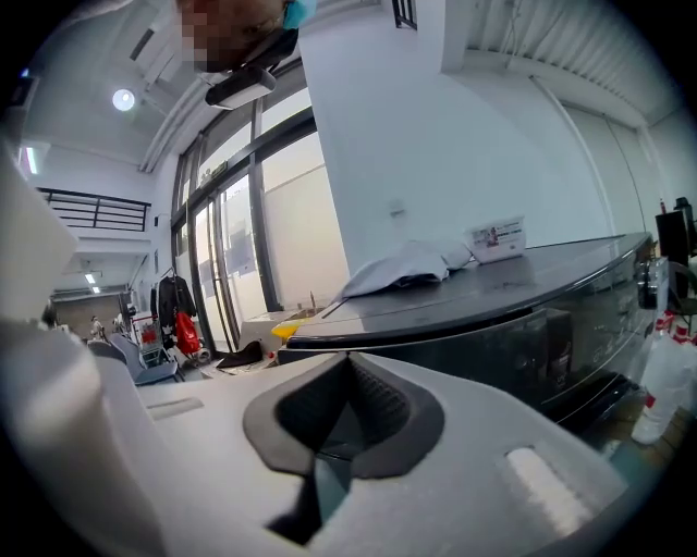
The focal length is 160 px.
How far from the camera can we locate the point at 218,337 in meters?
1.918

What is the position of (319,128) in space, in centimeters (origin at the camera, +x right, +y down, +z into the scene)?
(-21.7, -112.8, 103.1)

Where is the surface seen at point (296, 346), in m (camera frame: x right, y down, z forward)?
(-0.047, 0.067, 0.143)

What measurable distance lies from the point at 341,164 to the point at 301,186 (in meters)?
0.617

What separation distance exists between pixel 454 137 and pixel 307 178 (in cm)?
124.9

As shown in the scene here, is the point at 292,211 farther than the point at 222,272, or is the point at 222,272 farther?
the point at 222,272

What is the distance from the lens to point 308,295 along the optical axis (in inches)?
58.13

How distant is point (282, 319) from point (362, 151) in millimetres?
1242

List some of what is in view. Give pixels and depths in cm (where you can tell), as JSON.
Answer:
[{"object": "pale cloth", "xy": [403, 264], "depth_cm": 27.9}, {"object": "dark machine", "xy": [512, 299]}]

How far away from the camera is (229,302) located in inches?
68.37

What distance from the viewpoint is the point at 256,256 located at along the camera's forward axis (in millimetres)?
1555

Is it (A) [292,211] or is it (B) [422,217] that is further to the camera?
(A) [292,211]

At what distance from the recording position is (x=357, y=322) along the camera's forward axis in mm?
151

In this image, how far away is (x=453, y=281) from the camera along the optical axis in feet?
0.776

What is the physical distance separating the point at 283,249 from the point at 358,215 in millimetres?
887

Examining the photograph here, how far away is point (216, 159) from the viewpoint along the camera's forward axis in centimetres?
189.3

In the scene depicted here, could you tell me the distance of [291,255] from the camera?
1504mm

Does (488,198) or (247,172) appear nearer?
(488,198)
